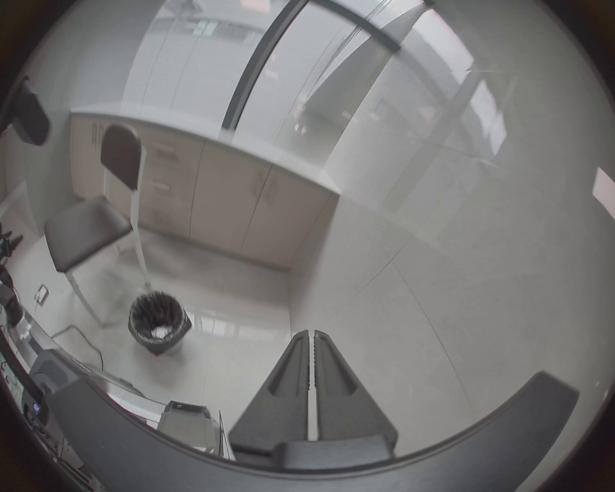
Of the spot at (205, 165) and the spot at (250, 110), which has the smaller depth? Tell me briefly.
Closer: the spot at (205, 165)
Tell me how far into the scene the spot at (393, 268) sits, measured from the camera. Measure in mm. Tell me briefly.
The camera is 482 mm from the spot at (393, 268).
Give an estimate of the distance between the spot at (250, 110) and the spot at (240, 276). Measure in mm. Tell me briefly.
I'd say 1243 mm.
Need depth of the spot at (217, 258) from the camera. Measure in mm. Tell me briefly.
Approximately 1157 mm.
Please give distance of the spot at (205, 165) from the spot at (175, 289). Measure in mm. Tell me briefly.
Just about 739 mm.
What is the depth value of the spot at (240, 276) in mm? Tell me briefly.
It's 1145 mm away.
